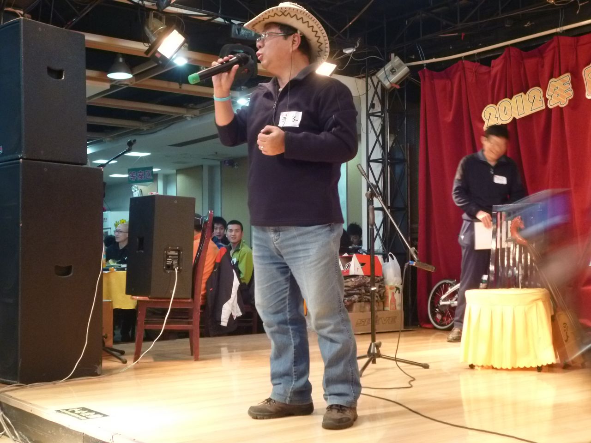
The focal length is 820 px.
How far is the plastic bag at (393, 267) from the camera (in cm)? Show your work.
Endpoints: (389, 253), (393, 285)
Physical size ≈ 31.7 cm
Size in the image = sqrt((393 - 389)^2 + (285 - 253)^2) = 32 px
Distance = focal length * physical size / size in the image = 820 * 31.7 / 32 = 812.3 cm
